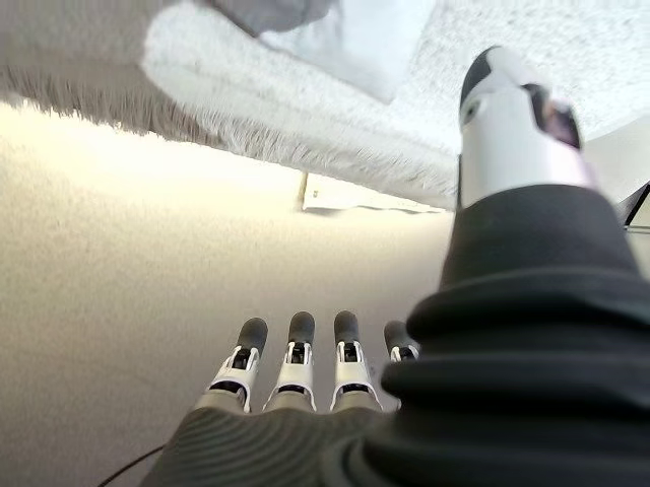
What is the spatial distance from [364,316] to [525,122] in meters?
0.89

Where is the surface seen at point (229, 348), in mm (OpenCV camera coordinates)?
(-195, 234, 689)

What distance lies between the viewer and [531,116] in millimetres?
63

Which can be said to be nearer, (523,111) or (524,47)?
(523,111)

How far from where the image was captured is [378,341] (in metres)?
1.00

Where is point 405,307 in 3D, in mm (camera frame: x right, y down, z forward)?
(294, 211, 1015)

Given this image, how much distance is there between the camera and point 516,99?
6.7 centimetres

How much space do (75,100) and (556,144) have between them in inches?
9.27

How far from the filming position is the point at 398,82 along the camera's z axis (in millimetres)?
219

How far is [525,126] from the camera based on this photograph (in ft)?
0.21

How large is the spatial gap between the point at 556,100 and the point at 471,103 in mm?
18

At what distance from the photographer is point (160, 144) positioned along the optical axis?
1.489 ft

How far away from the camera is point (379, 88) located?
8.68 inches

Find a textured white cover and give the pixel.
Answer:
[306, 133]

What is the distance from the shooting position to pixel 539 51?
0.21 metres
